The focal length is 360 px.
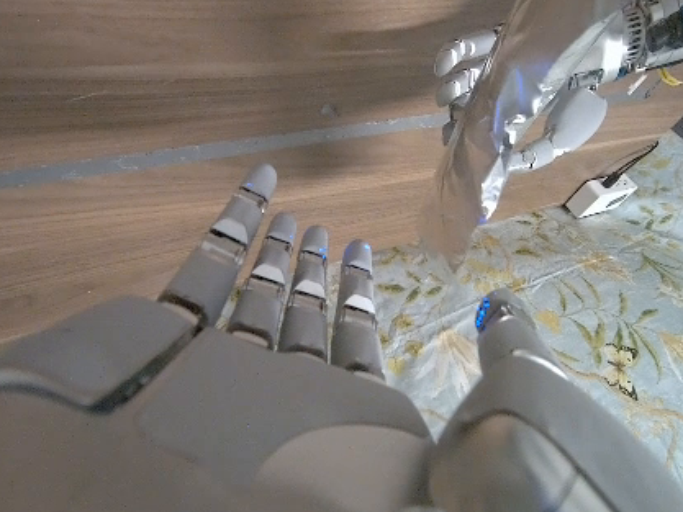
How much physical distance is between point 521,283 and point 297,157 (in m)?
0.447

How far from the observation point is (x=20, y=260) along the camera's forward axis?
0.391m

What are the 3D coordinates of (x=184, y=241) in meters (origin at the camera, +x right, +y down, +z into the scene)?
(-0.204, -0.017, 0.469)

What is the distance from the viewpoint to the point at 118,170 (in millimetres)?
361

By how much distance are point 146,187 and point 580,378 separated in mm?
621

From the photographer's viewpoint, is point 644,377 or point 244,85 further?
point 644,377

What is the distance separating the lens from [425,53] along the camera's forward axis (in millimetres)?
404

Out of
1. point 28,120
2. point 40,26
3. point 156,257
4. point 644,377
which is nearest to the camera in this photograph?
point 40,26

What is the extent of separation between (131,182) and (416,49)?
32.6cm

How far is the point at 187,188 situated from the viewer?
16.12 inches

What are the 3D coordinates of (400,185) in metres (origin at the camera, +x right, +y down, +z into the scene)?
(0.091, -0.100, 0.567)

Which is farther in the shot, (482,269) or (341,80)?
(482,269)

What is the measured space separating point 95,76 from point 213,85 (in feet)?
0.300

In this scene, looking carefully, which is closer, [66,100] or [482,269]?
[66,100]

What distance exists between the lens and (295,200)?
1.627 feet

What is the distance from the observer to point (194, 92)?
13.15 inches

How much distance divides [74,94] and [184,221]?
6.74 inches

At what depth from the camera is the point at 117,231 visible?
0.415m

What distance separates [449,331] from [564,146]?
1.036ft

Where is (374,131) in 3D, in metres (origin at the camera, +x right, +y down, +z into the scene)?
(0.041, -0.143, 0.461)

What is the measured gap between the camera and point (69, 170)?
34.0 centimetres

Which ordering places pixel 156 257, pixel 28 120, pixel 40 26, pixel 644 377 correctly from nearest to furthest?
pixel 40 26, pixel 28 120, pixel 156 257, pixel 644 377

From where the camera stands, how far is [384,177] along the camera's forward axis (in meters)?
0.535
